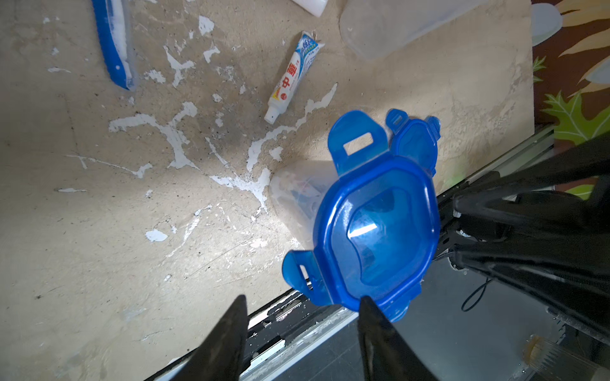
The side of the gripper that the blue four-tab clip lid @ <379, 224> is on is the right.
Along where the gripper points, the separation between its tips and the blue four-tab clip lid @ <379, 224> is 1.3 in.
